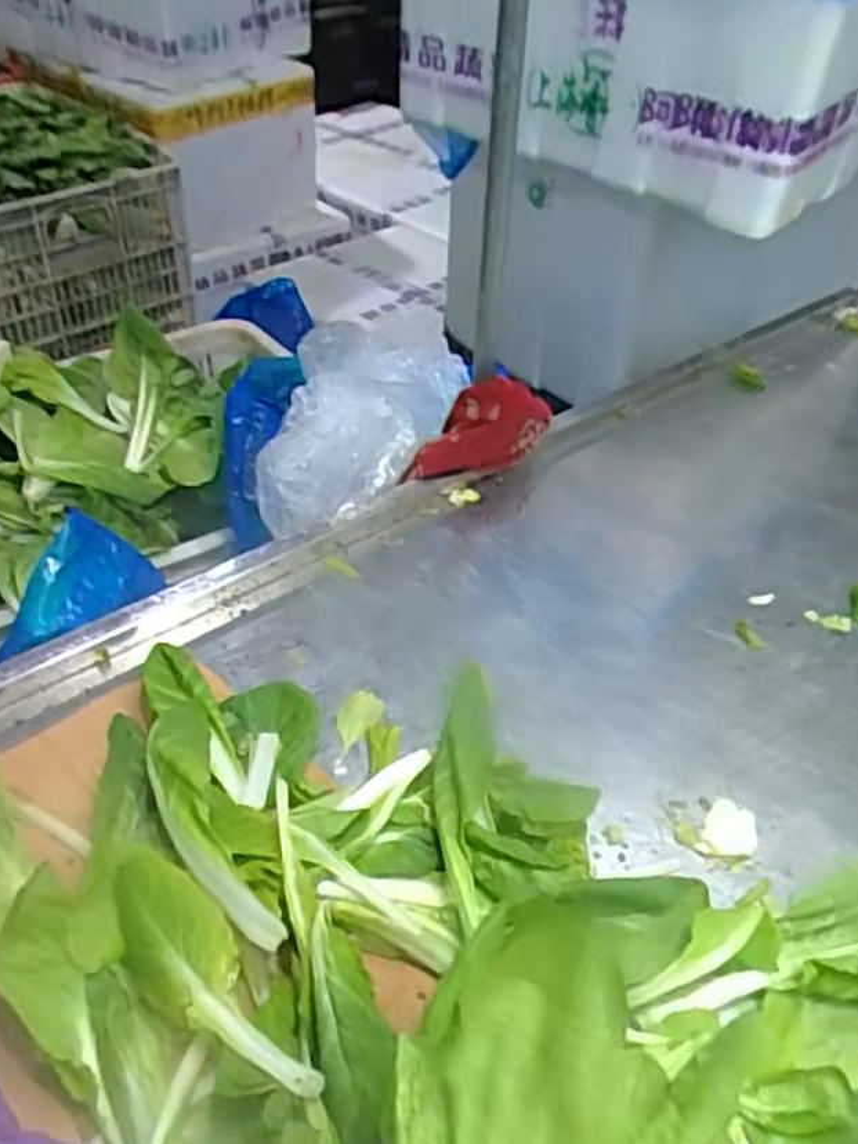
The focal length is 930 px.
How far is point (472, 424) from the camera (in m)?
0.759
